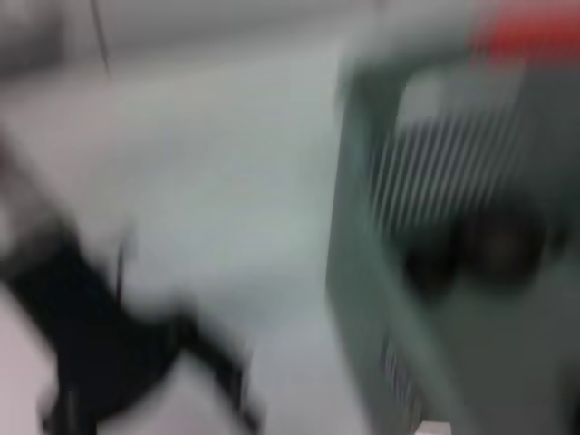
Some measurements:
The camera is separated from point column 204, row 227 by 538 millimeters.
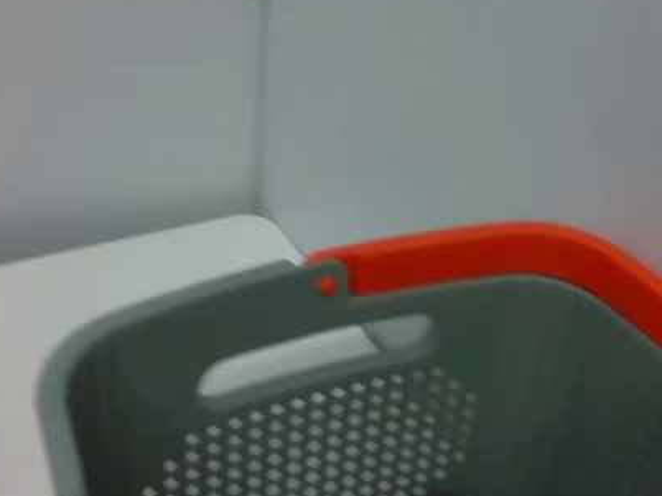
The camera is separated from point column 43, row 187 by 738 millimeters.
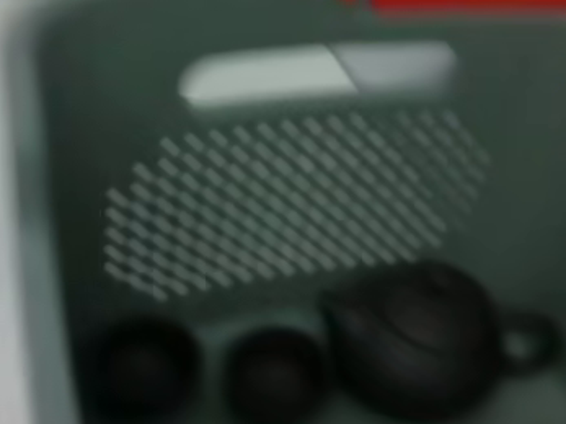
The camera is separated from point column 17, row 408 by 415 millimeters.
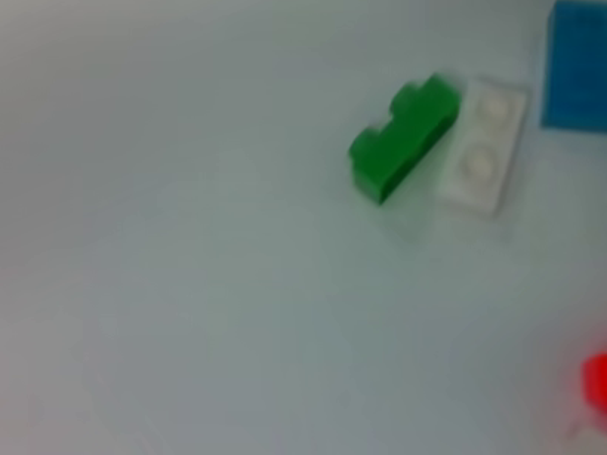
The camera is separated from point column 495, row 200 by 220 millimeters.
